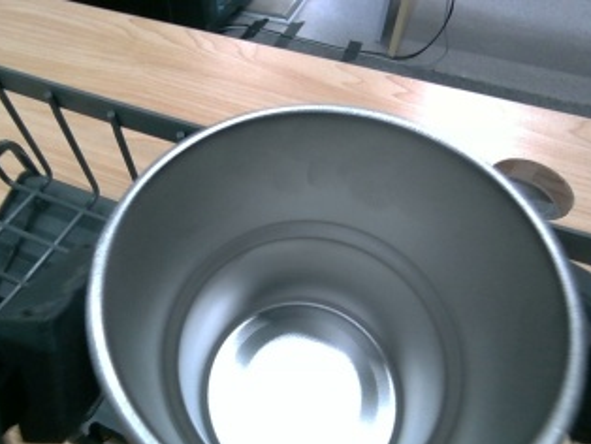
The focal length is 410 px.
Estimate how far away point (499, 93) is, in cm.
143.8
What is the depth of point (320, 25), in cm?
167.3
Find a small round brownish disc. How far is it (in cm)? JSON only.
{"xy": [535, 185], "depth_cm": 26.7}
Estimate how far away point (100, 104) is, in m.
0.138
